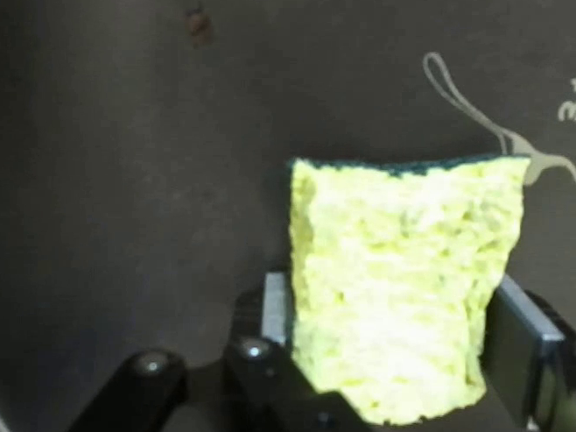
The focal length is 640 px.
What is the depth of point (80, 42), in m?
0.134
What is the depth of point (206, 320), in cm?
17.5
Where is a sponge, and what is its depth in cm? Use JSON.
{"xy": [403, 229], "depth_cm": 14.2}
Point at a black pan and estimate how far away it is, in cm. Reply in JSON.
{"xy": [96, 71], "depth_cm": 14.0}
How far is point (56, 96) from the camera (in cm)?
13.5
